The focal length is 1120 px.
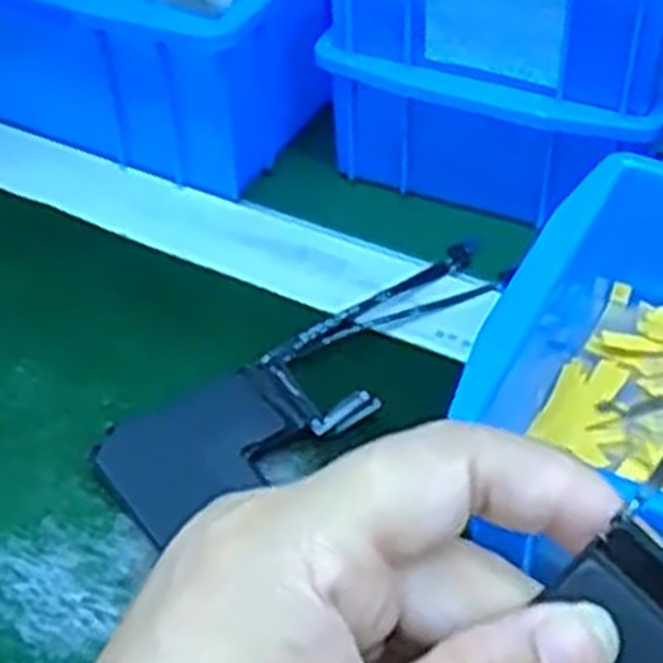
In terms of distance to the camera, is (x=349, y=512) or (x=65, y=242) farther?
(x=65, y=242)

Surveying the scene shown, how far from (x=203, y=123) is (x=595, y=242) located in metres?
0.163

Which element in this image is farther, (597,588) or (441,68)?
(441,68)

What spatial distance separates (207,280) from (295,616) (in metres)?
0.255

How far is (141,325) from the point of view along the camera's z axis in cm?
40.4

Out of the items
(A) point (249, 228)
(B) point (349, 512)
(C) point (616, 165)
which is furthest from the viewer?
(A) point (249, 228)

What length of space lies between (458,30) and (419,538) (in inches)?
9.87

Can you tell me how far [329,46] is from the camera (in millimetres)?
421

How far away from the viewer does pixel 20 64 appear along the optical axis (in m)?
0.464

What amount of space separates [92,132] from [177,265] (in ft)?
0.258

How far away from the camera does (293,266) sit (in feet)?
1.399

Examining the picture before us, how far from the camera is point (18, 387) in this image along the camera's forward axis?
37.9 cm

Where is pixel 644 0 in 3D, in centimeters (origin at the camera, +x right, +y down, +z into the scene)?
(10.1, -10.7, 35.5)

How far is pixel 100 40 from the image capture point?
0.422m

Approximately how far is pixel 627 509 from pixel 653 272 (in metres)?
0.209

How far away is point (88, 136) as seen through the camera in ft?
1.537

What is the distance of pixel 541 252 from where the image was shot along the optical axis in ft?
1.075

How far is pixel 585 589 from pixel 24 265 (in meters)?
0.291

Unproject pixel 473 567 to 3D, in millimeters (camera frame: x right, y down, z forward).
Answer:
(25, 42, 198)

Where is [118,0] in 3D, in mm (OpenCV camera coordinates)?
(-78, -121, 407)

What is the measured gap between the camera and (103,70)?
433 mm

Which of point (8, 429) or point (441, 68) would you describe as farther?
point (441, 68)

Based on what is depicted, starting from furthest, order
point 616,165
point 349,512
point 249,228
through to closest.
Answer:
point 249,228
point 616,165
point 349,512
